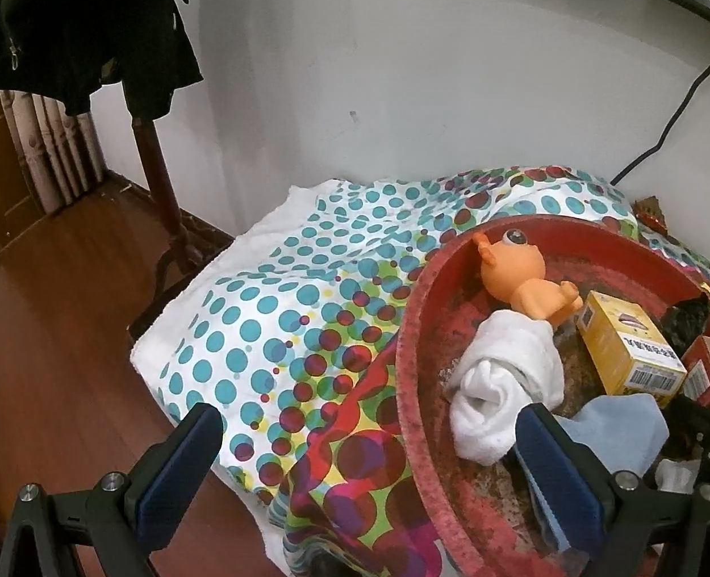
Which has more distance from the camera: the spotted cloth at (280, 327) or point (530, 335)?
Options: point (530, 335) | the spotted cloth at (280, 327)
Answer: the spotted cloth at (280, 327)
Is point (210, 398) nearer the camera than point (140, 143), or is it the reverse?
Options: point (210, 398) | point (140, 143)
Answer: point (210, 398)
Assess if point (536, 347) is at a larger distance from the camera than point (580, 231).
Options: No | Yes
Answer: No
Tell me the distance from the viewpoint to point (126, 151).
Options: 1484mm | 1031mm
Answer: 1484mm
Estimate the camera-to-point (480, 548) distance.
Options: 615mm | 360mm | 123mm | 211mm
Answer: 123mm
